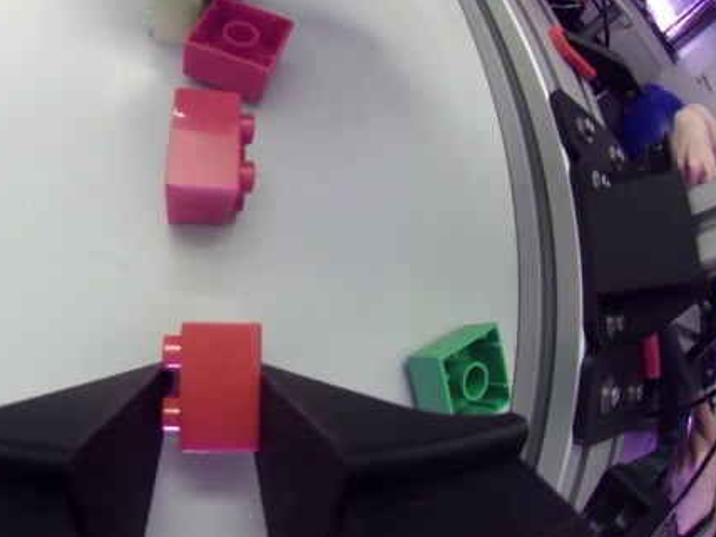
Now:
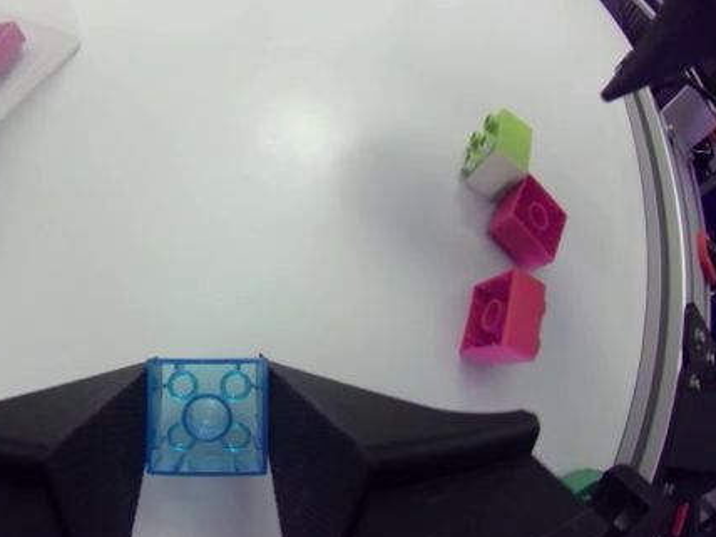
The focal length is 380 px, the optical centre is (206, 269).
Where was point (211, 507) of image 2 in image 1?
out of view
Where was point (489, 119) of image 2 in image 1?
out of view
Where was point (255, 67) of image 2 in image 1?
out of view
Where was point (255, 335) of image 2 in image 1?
out of view
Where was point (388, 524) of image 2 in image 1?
on the gripper
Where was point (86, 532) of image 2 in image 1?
on the gripper
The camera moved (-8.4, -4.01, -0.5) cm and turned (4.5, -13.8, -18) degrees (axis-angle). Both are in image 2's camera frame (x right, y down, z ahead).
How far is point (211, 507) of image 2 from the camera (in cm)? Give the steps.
Same point in image 1: out of view, so can't triangulate
Depth by eye ≈ 12.5 cm
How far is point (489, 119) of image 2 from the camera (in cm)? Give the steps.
Same point in image 1: out of view, so can't triangulate
Depth by eye ≈ 13.1 cm
